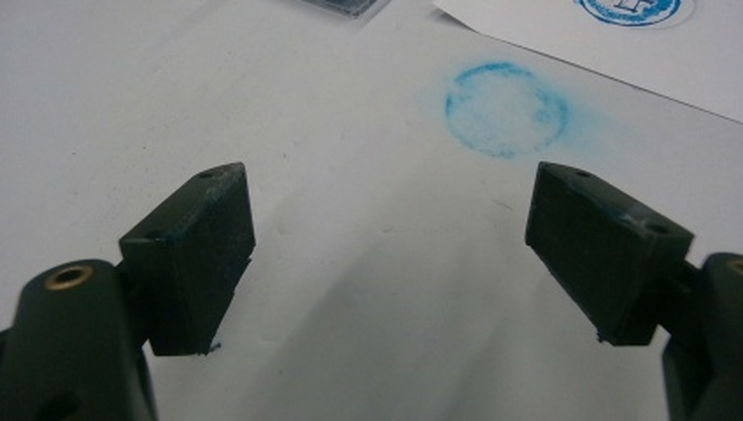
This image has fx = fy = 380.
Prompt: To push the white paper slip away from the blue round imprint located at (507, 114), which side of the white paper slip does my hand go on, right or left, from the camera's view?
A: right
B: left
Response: B

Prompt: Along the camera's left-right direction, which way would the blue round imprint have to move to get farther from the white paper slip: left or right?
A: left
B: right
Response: A

